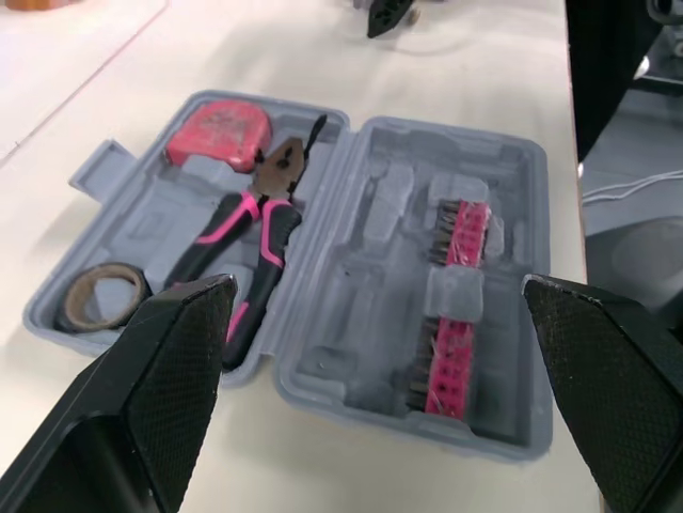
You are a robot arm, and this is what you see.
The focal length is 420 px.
the surface at (264, 16) depth value	40.9 cm
distant one of the surface at (171, 250), the surface at (294, 118)	The surface at (294, 118)
line length the surface at (264, 16) to the surface at (443, 96)	20.4 cm
the surface at (666, 220) camera depth	33.6 cm
